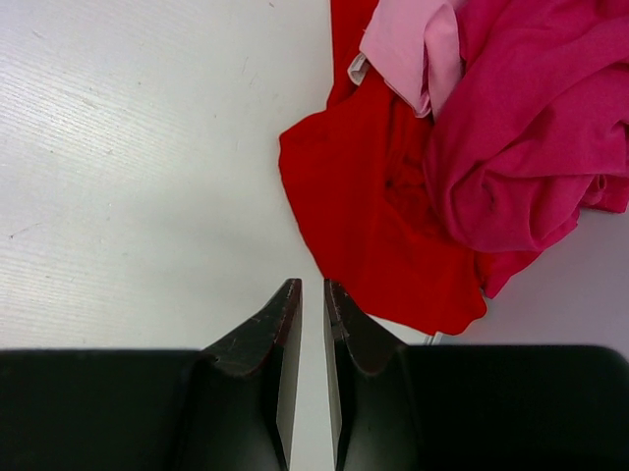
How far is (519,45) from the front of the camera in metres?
0.276

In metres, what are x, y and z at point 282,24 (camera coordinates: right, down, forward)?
(-0.024, -0.176, 0.322)

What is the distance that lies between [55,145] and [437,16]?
0.291 meters

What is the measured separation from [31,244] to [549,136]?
369mm

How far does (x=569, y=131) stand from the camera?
0.249 metres

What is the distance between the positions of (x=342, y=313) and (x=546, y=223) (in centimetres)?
25.3

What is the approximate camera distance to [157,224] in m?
0.308

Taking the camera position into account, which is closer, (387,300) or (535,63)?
(535,63)

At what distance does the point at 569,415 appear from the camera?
30 mm

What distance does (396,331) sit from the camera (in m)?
0.409

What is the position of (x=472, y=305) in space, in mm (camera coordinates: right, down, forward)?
(180, 80, 430)

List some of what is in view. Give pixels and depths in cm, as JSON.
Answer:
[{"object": "red t-shirt", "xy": [388, 216], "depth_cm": 33.6}, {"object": "magenta-pink t-shirt", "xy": [531, 137], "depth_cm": 26.9}]

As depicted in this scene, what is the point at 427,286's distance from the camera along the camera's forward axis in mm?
399

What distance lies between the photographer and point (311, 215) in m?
0.336

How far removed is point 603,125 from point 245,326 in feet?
0.894

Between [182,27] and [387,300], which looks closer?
[182,27]

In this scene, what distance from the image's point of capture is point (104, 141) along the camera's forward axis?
286 millimetres
